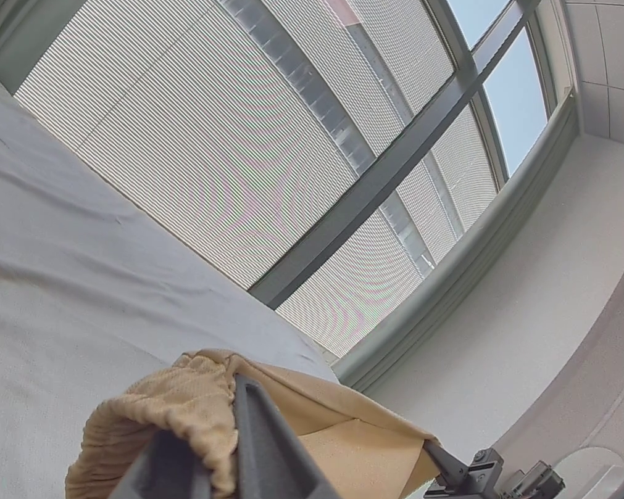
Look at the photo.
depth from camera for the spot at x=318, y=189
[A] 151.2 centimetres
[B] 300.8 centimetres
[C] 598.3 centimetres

A

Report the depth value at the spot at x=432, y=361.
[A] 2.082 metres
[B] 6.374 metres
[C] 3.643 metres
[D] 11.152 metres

A

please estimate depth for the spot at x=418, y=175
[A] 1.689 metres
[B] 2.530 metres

A

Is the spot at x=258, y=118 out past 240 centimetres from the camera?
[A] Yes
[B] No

B

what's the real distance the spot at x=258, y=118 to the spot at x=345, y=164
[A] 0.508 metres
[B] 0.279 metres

A

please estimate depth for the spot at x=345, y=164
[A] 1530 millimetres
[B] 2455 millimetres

A

